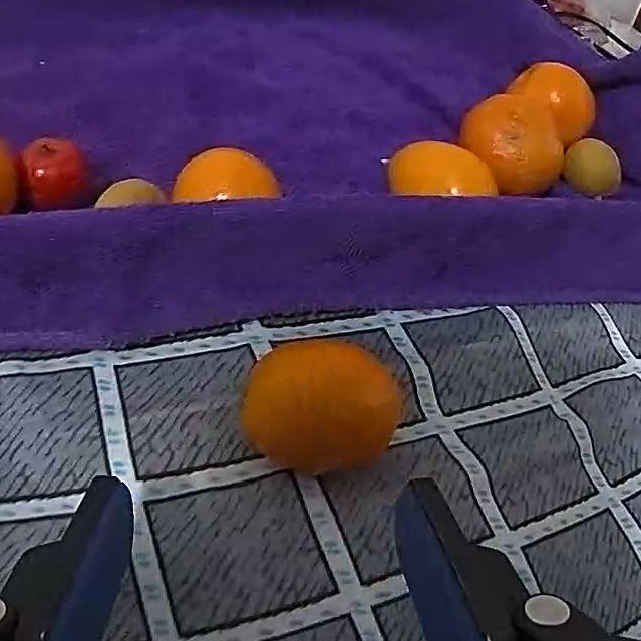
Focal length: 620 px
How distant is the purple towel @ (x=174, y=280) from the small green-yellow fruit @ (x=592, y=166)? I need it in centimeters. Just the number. 18.6
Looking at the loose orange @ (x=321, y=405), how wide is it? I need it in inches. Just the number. 1.5
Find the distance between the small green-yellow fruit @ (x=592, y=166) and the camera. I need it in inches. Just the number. 8.9
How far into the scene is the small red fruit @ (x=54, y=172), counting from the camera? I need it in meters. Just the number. 0.174
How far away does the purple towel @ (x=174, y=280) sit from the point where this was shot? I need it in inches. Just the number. 6.0
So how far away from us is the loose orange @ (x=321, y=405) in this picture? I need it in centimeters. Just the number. 13.3
